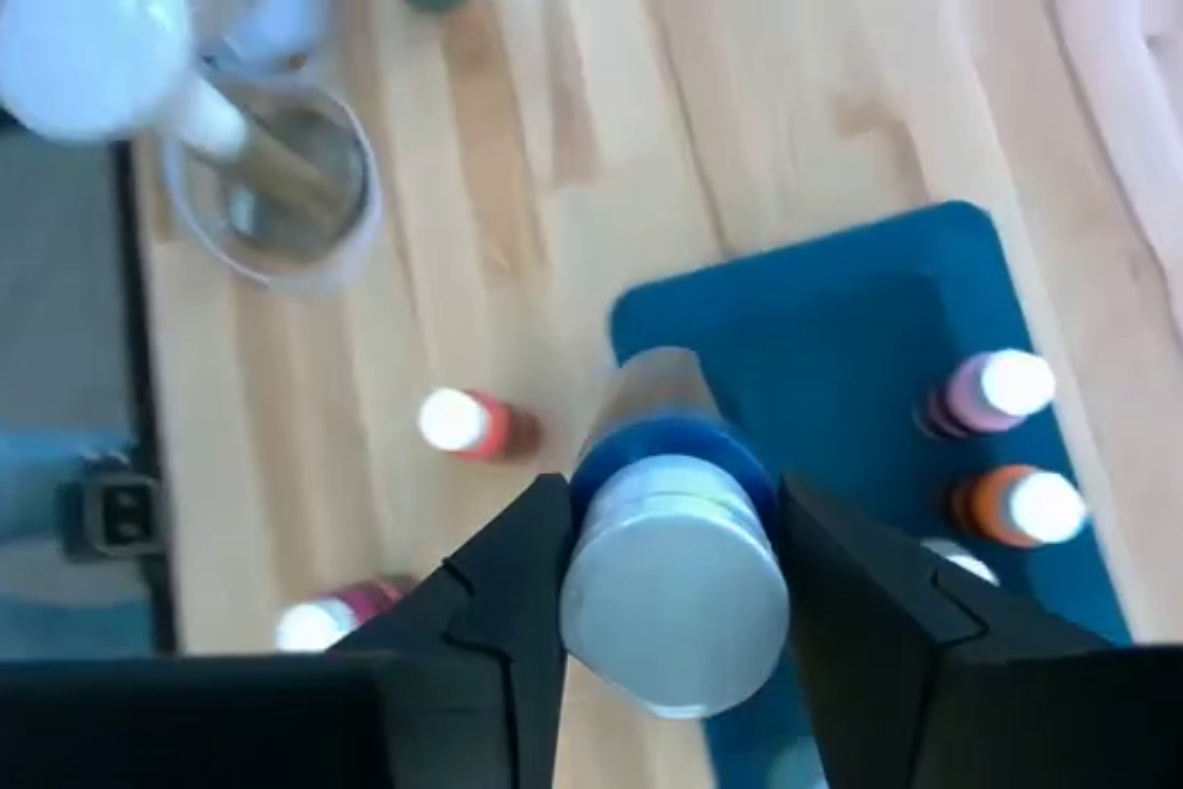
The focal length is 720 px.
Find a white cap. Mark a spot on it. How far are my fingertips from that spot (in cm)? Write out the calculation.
Where the fingertips would meet: pixel (688, 511), depth ≈ 10.9 cm
White cap: pixel (1019, 380), depth ≈ 28.4 cm
Forward = object depth − fingertip depth = 28.4 − 10.9 = 17.5 cm
Right of the fingertips ≈ 15.0 cm
Down from the fingertips ≈ -2.2 cm
Total distance = √(forward² + right² + down²) = √(17.5² + 15.0² + (-2.2)²) = 23.2 cm
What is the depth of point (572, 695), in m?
0.39
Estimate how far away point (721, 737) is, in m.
0.34
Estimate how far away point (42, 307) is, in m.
1.48
